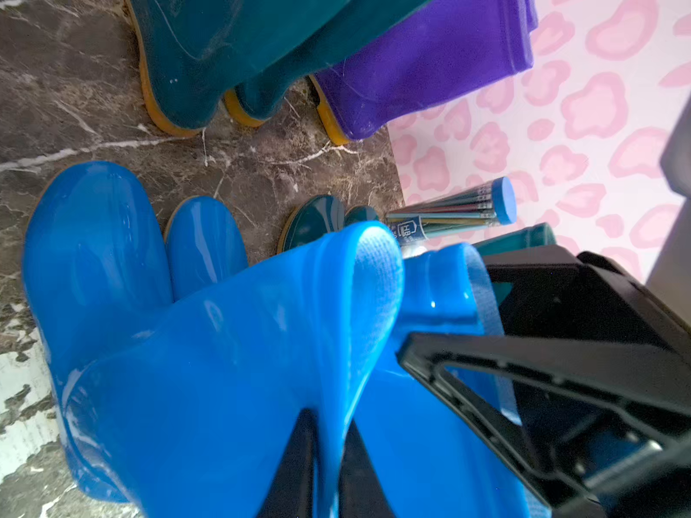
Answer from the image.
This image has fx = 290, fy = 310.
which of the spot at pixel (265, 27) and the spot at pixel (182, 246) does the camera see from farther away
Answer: Between the spot at pixel (265, 27) and the spot at pixel (182, 246), the more distant from the lens is the spot at pixel (182, 246).
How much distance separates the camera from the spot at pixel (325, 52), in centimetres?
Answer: The z-distance from the camera to the spot at pixel (325, 52) is 25.0 cm.
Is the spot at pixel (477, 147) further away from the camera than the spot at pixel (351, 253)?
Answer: Yes.
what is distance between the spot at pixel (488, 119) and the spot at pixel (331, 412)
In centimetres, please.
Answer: A straight line from the spot at pixel (488, 119) to the spot at pixel (331, 412) would be 63.2 cm long.
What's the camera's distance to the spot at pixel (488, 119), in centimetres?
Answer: Seen from the camera, the spot at pixel (488, 119) lies at a depth of 57.1 cm.
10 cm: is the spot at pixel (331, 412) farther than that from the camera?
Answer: No.
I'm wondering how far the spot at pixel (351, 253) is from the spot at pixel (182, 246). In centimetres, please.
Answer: Measured in 3D, the distance from the spot at pixel (182, 246) to the spot at pixel (351, 253) is 23.3 cm.
